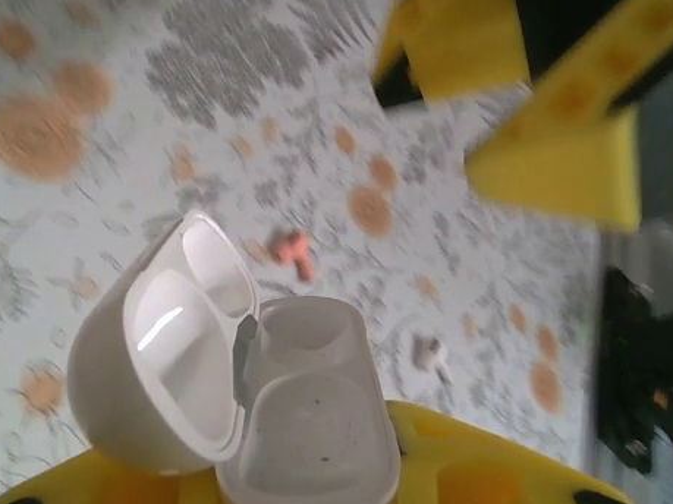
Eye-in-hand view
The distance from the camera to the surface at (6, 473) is 21.0 cm.
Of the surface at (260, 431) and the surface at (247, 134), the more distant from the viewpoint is the surface at (247, 134).
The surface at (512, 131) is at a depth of 13.8 cm.
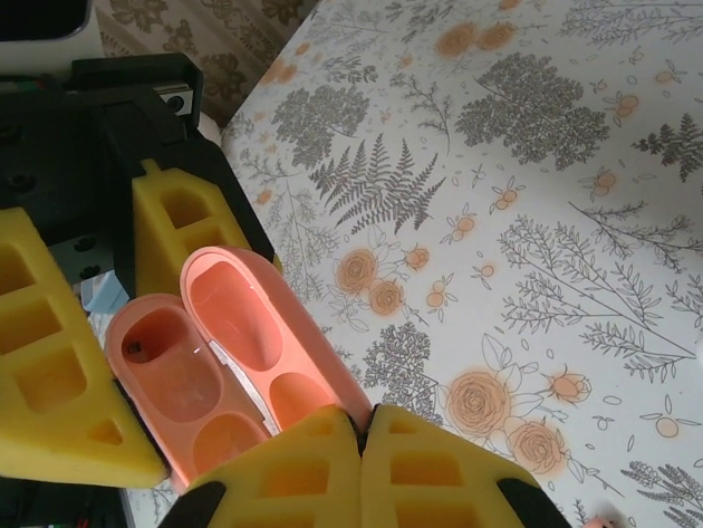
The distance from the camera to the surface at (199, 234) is 10.6 cm.
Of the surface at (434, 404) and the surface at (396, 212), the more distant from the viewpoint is the surface at (396, 212).
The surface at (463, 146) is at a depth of 35.5 cm.
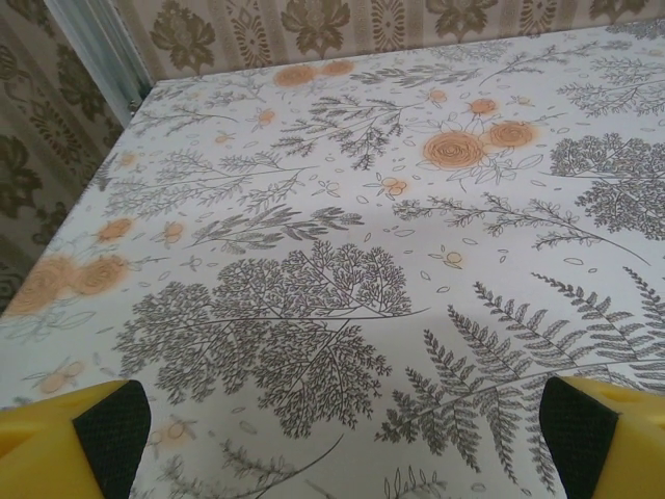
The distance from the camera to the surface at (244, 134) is 32.4 cm.
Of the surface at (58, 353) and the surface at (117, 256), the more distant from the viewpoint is the surface at (117, 256).
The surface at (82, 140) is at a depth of 39.8 cm.
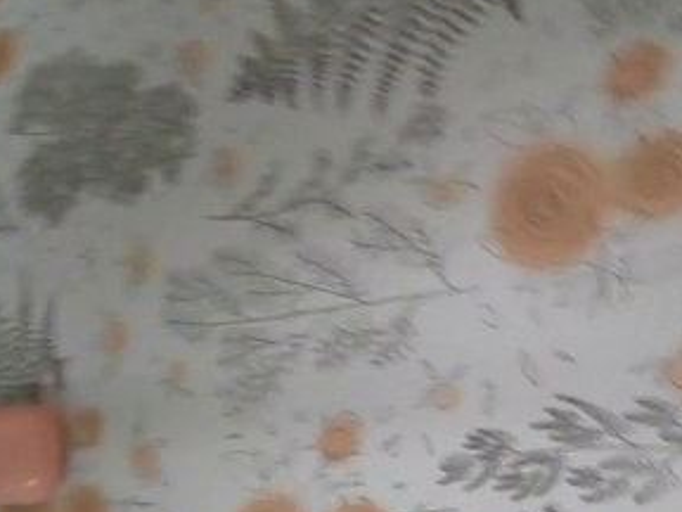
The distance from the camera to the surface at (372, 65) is 38.1 cm.
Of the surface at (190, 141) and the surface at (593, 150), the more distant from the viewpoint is the surface at (190, 141).
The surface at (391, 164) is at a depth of 36.7 cm.
